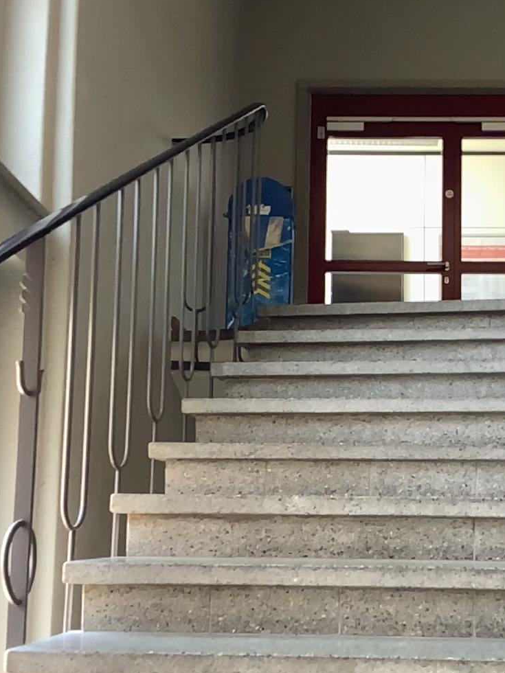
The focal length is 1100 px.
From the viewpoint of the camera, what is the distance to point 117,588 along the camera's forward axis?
8.53ft

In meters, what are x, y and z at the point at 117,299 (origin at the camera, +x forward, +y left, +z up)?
(3.27, 0.39, 0.10)

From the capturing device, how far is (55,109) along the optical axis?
140 inches

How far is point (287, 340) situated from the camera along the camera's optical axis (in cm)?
419

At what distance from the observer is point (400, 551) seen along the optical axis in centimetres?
263

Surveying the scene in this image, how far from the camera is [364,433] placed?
10.4 feet

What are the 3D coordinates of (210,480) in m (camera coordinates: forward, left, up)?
(3.16, 0.12, -0.41)

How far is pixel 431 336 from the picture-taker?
4120mm

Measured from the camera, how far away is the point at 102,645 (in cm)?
229

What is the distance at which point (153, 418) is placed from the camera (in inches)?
165

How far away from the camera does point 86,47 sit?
3.90 meters

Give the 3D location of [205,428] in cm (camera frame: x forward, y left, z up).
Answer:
(334, 14, -28)
